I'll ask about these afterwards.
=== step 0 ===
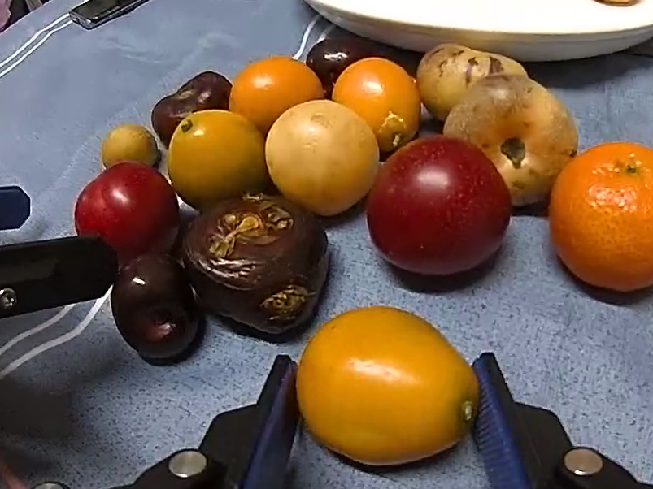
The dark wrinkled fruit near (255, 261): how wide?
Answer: 44 mm
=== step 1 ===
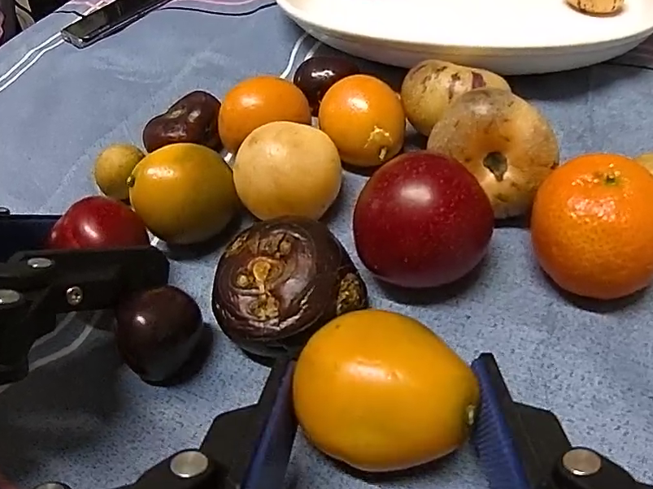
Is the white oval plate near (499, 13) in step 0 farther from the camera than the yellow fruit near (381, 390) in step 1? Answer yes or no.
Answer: Yes
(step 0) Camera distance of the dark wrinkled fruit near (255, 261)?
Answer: 134 mm
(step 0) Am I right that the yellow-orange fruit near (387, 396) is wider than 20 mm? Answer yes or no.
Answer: Yes
